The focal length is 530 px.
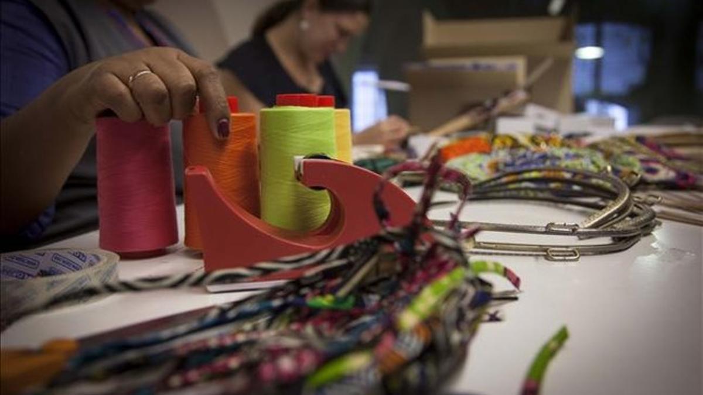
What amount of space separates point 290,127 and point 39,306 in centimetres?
24

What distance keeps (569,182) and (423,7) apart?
8.82ft

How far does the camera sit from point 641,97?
2898 millimetres

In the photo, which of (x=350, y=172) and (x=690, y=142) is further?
(x=690, y=142)

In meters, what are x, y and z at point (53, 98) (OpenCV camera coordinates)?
(-0.29, -0.10, 0.52)

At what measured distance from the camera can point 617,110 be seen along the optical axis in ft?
9.54

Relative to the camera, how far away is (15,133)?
57 cm

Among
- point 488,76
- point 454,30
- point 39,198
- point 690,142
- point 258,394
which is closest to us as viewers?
point 258,394

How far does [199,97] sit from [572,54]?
6.47ft

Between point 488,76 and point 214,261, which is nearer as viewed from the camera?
point 214,261

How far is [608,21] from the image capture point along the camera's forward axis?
288 centimetres

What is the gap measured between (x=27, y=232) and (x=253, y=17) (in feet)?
7.12

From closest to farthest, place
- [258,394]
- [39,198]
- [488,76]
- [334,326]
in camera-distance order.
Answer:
[258,394] < [334,326] < [39,198] < [488,76]

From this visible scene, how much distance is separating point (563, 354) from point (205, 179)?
275mm

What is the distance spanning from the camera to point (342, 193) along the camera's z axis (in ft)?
1.37

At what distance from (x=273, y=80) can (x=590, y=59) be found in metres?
1.96

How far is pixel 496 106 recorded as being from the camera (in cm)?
160

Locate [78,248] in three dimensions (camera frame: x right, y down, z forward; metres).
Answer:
(-0.23, 0.04, 0.44)

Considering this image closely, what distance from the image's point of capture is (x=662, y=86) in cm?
289

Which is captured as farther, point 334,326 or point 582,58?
point 582,58

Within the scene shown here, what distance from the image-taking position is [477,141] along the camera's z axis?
1.02 metres

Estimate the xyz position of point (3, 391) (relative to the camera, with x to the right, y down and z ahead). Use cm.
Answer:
(-16, 9, 25)

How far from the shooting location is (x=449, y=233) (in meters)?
0.31
